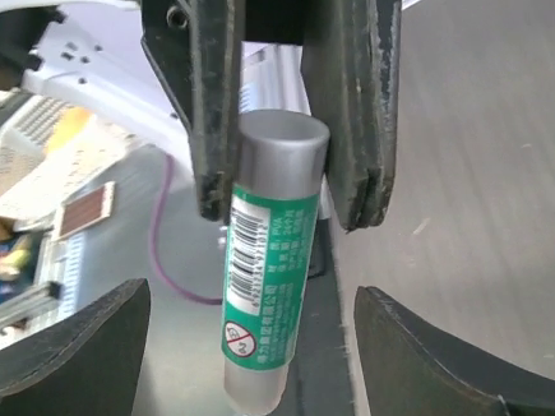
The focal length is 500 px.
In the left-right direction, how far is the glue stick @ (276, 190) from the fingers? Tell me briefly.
It's 0.2 inches right.
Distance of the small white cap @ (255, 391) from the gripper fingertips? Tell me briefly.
About 1.3 inches straight-line.
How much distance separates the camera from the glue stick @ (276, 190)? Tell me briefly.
3.7 inches or so.
